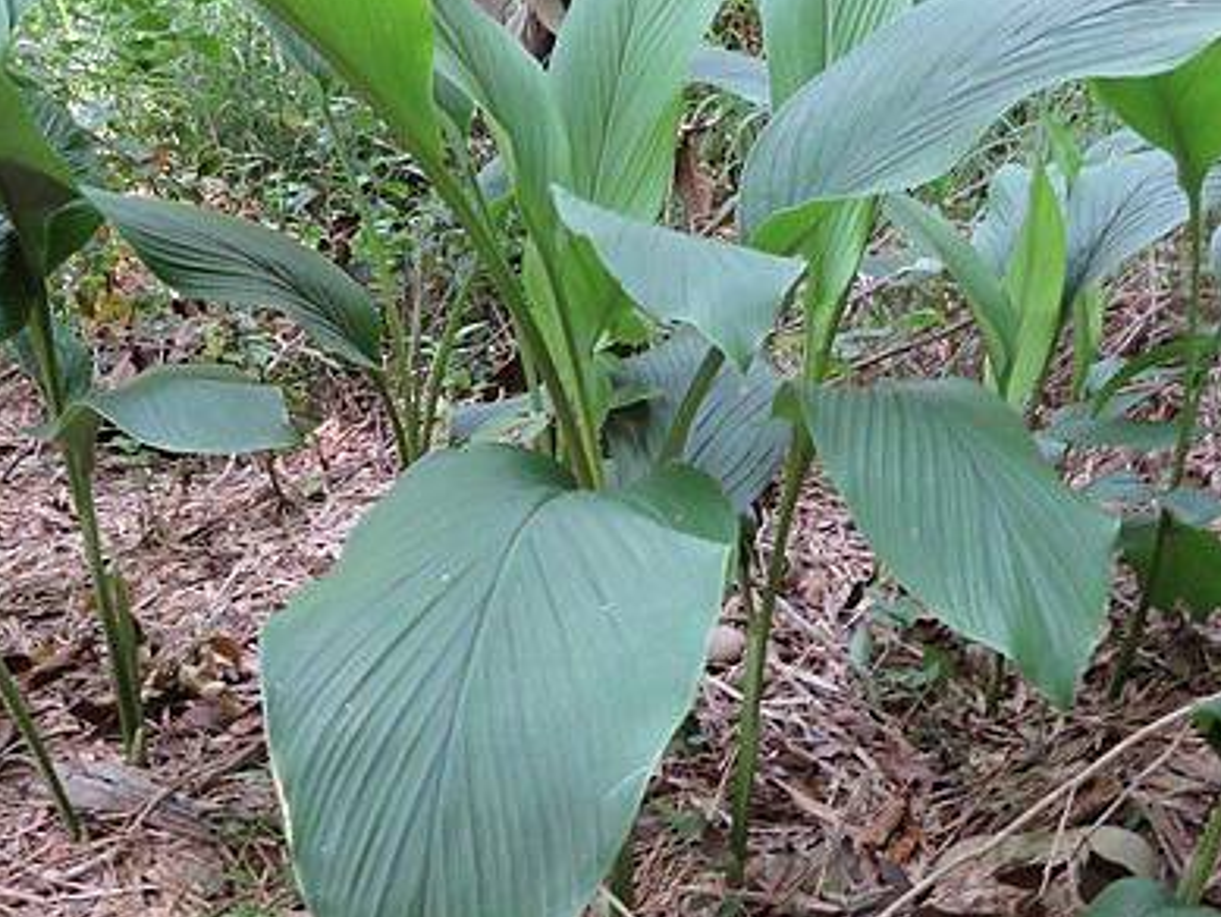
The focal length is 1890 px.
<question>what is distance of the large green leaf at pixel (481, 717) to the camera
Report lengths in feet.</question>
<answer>about 3.1 feet</answer>
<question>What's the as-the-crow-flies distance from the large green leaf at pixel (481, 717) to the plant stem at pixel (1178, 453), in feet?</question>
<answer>about 2.2 feet</answer>
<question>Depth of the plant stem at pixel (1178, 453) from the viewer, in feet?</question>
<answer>about 4.6 feet</answer>
